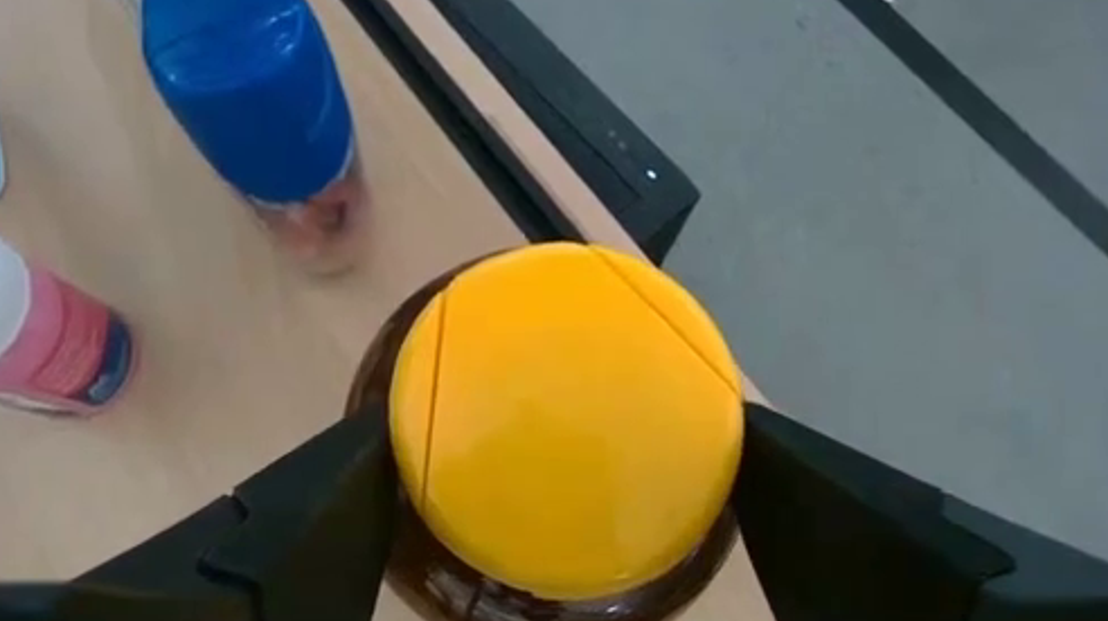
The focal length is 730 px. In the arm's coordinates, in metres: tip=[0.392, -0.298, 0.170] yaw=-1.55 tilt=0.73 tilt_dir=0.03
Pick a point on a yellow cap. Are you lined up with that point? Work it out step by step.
Yellow cap: pixel (566, 417)
Spot straight below the gripper: (573, 426)
Gap right in the picture ≈ -0.003 m
Gap up in the picture ≈ -0.002 m
Picture right, in the arm's axes = (cos(yaw), sin(yaw)) = (cos(-1.55), sin(-1.55)) = (0.021, -1.000)
Picture up, in the arm's axes = (-sin(yaw), cos(yaw)) = (1.000, 0.021)
Move = gap right · picture right + gap up · picture up = -0.003 · (0.021, -1.000) + (-0.002) · (1.000, 0.021) = (-0.002, 0.003) m
Goal = tip + move = (0.392, -0.298) + (-0.002, 0.003) = (0.390, -0.295) m
Length of the move = √((-0.002)² + 0.003²) = 0.004 m
Lined up (within 0.02 m)? 0.004 < 0.02, so yes
